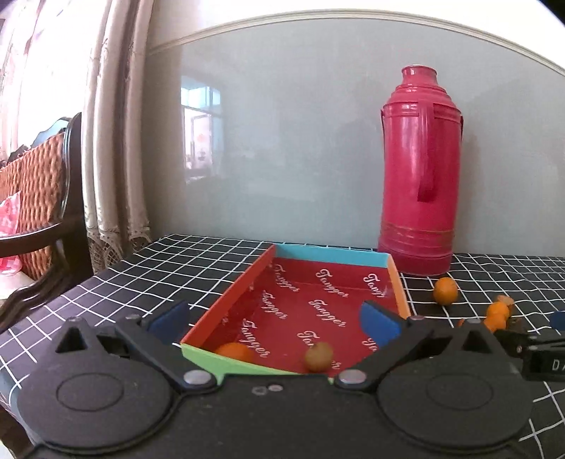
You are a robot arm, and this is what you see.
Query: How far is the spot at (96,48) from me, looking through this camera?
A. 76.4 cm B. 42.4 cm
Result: B
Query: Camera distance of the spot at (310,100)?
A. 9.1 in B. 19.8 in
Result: B
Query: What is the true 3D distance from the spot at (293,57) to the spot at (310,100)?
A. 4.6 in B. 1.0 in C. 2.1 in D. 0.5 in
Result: A
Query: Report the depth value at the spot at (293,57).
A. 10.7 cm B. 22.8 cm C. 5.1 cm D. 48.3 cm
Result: D
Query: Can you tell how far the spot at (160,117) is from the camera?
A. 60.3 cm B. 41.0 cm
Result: A
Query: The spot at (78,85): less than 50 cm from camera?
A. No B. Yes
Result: A
